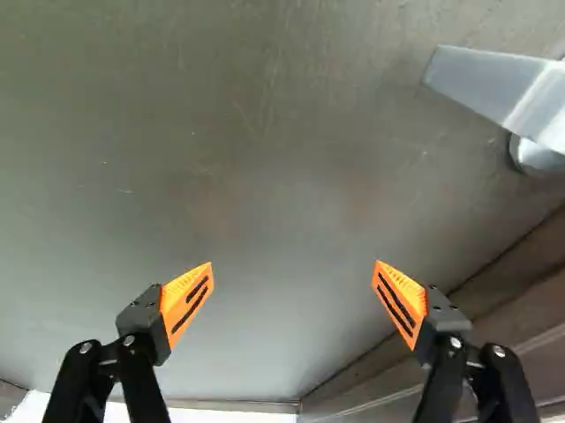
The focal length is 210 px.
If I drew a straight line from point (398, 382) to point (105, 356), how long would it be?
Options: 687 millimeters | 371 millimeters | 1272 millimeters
371 millimeters
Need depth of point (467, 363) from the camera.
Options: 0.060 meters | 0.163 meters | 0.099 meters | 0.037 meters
0.099 meters
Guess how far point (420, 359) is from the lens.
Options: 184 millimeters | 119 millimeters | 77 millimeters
119 millimeters
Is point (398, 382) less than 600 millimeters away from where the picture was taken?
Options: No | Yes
Yes
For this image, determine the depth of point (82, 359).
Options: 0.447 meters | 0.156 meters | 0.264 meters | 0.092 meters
0.092 meters
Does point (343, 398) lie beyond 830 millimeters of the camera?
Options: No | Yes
No
